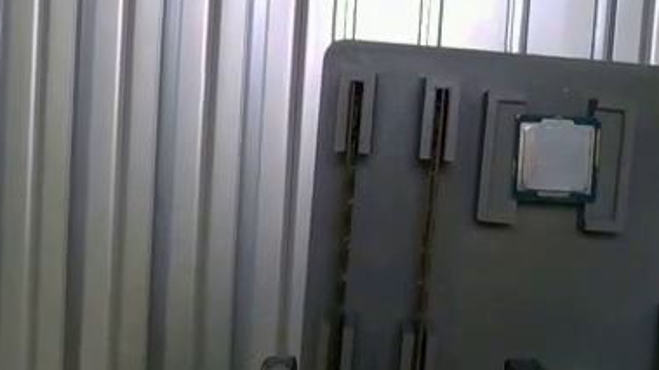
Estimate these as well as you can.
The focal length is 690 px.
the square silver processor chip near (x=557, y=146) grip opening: 33 millimetres.
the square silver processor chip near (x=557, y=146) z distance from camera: 293 millimetres.
